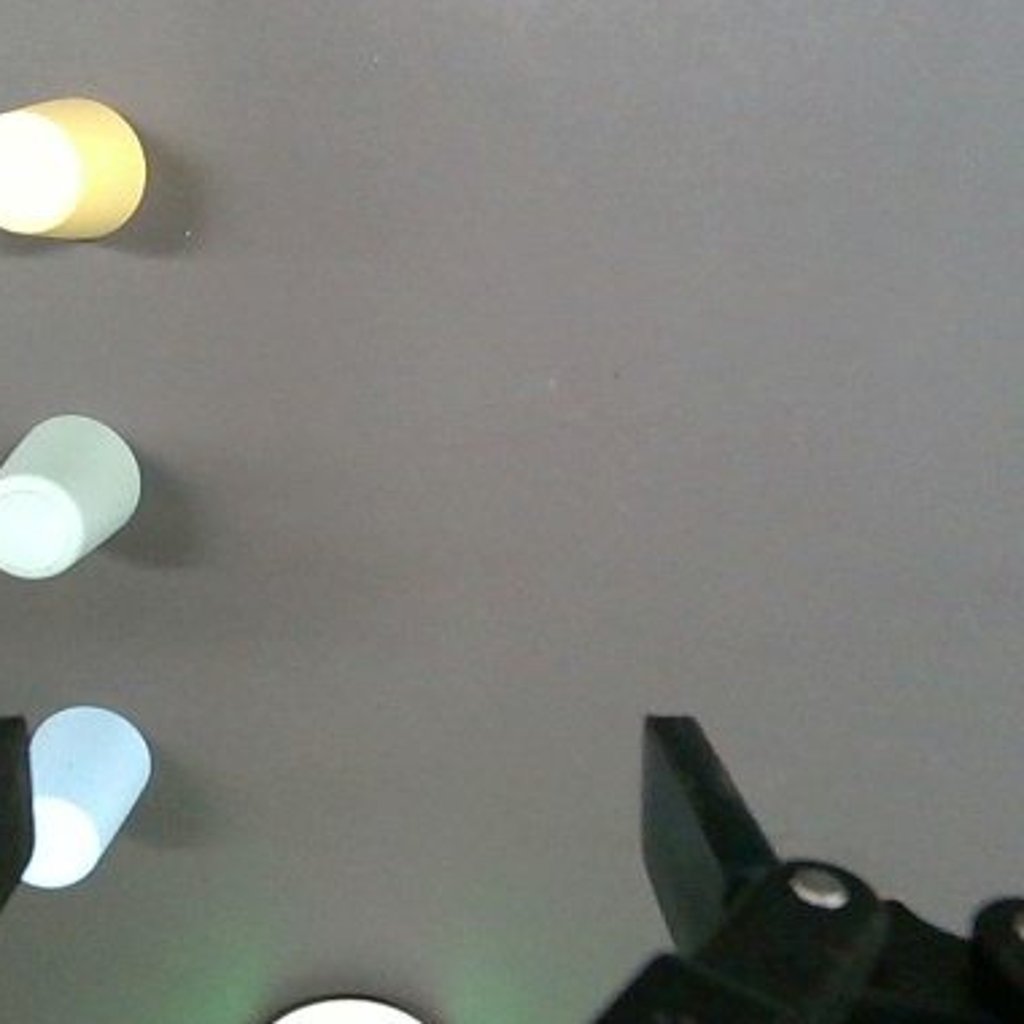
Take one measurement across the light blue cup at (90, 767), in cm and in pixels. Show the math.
Physical size ≈ 10.2 cm
Endpoints: (84, 877), (94, 707)
Size in the image = sqrt((94 - 84)^2 + (877 - 707)^2) = 170 px
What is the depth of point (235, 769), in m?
0.65
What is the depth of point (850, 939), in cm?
9.7
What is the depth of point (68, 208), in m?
0.49
